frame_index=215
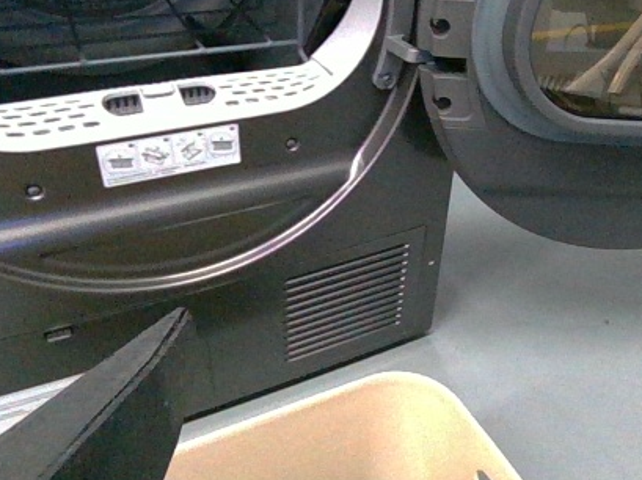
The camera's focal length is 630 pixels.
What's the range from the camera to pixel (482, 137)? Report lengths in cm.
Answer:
about 56.1 centimeters
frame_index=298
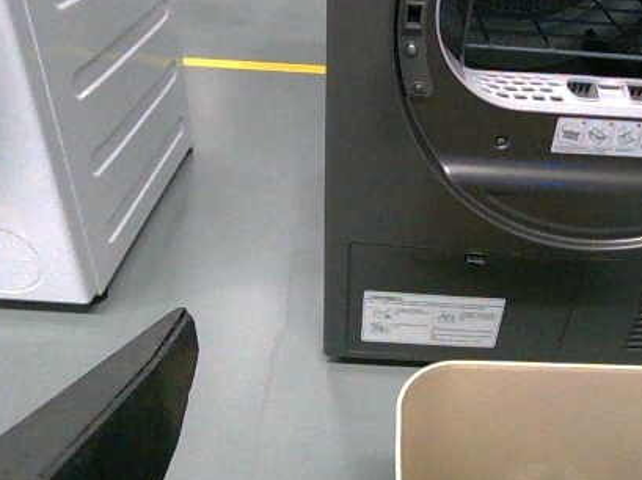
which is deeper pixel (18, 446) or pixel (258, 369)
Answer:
pixel (258, 369)
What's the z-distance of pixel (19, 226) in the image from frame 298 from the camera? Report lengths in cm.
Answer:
about 82.1 centimeters
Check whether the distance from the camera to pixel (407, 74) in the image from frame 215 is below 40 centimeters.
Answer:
nope
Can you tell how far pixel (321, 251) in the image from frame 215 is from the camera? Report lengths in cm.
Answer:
about 66.6 centimeters
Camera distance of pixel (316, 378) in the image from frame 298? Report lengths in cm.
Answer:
about 80.0 centimeters
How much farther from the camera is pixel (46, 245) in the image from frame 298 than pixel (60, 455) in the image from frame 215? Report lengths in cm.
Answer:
76.4 centimeters
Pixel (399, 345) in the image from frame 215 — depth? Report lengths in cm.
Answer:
about 83.0 centimeters
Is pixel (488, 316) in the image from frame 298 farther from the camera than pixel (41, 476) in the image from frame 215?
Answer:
yep
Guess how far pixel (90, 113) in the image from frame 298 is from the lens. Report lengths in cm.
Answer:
about 83.6 centimeters
